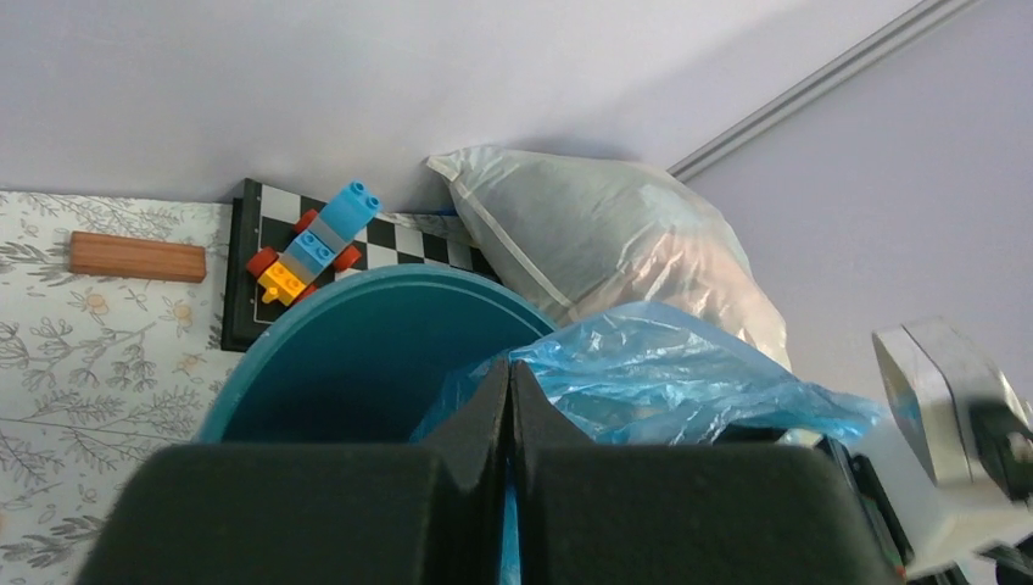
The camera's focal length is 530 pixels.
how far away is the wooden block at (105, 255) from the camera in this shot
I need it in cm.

Approx. 40.1 cm

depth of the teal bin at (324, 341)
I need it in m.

Approx. 0.247 m

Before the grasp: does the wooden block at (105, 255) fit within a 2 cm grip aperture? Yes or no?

No

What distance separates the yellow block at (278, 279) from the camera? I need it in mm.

Approx. 435 mm

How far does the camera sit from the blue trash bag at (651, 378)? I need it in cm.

Approx. 17.7 cm

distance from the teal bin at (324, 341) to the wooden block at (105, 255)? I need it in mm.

Approx. 281 mm

